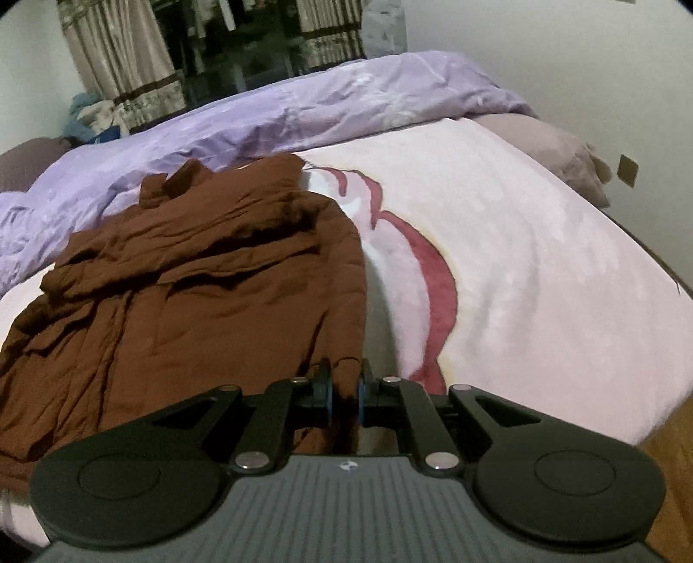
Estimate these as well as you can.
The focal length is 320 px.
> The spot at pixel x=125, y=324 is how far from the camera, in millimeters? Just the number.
293
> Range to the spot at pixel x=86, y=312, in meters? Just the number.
0.304
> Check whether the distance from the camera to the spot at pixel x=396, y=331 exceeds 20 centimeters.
Yes
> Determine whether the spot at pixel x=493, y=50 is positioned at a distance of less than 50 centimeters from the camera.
No
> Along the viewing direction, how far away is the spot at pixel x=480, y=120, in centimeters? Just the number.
58.1
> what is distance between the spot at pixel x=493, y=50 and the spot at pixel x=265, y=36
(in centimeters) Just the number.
258.0
